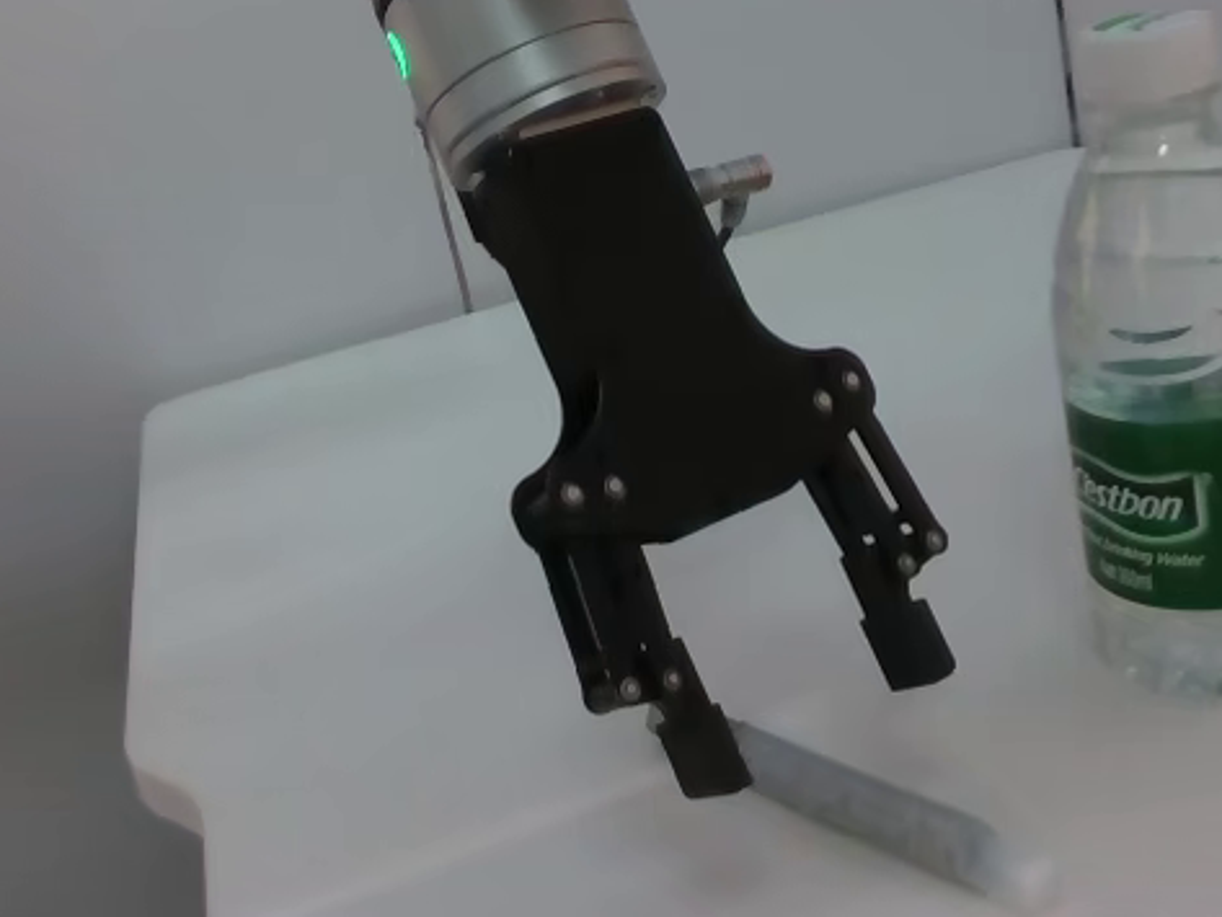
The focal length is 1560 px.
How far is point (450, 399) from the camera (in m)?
0.78
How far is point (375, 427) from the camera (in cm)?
76.5
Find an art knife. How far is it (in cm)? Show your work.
Location: (874, 804)
Edge pixels: (873, 847), (900, 785)
Apparent span = √((900 − 873)² + (847 − 785)²) = 68 px
Physical span ≈ 1.6 cm
Distance = focal length × physical span / apparent span = 1560 × 1.6 / 68 = 36.7 cm
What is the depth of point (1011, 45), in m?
0.98
